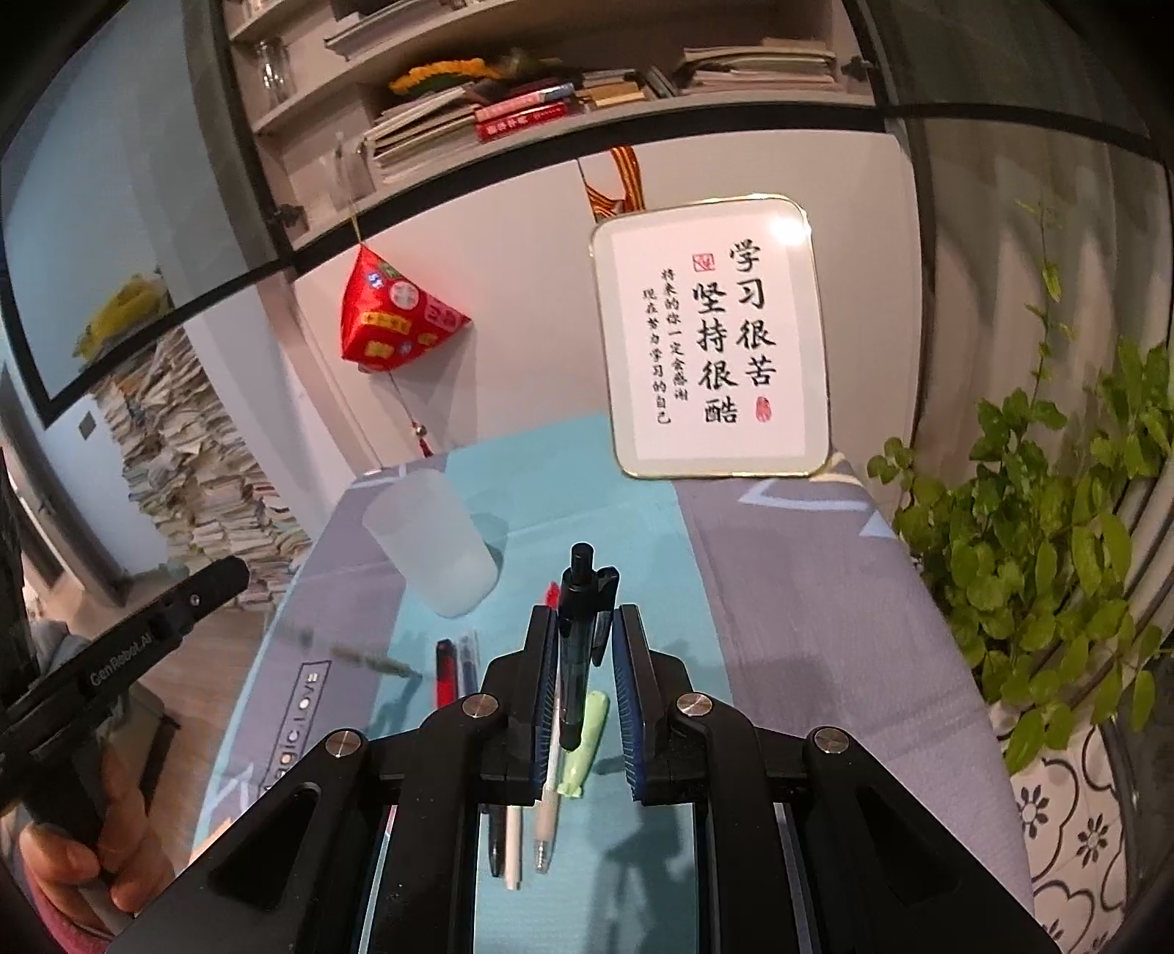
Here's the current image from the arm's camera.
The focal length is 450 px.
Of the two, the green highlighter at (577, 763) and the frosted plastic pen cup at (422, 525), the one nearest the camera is the green highlighter.
